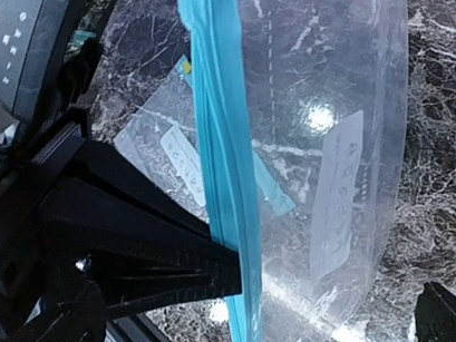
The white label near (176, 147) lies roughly 288 millimeters from the fingertips.
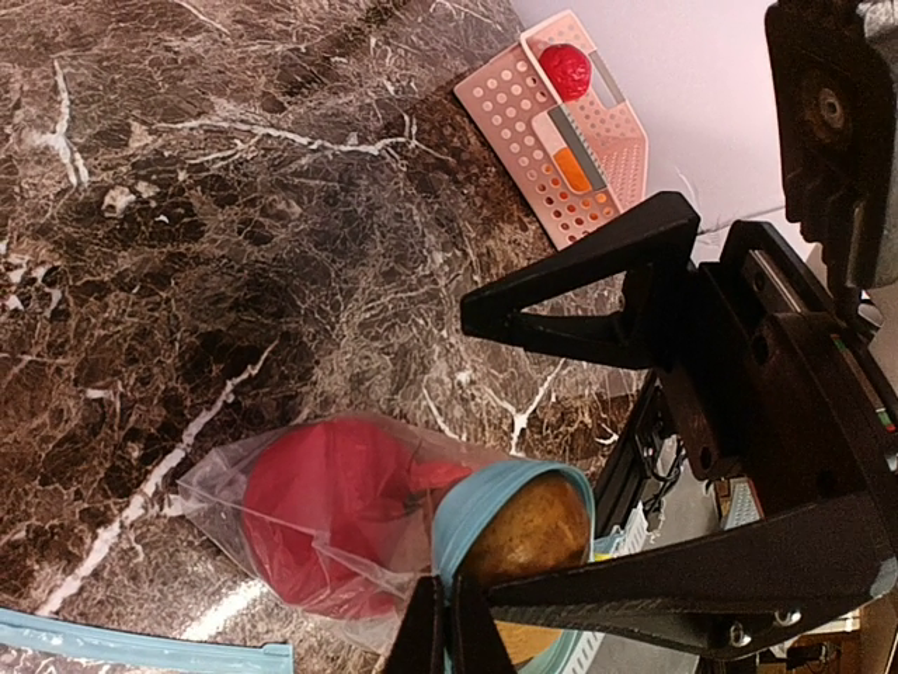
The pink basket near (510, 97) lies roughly 376 millimeters from the fingertips.
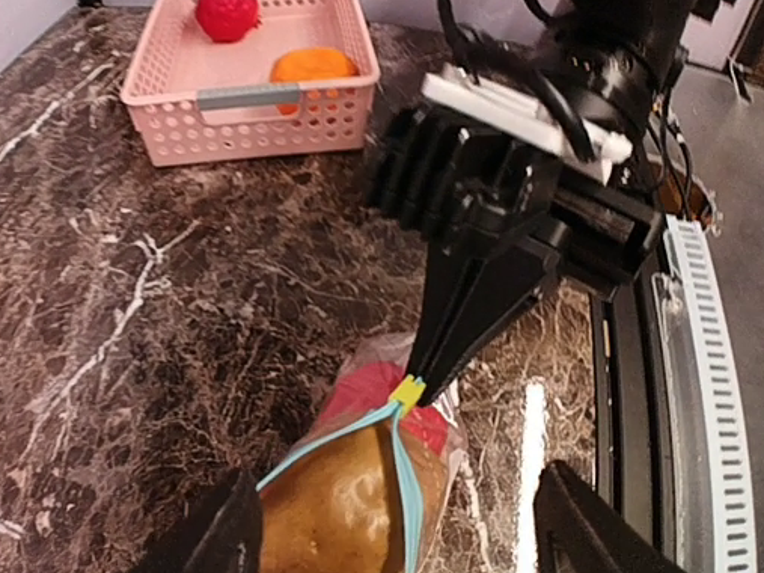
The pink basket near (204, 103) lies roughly 340 millimeters from the fingertips.
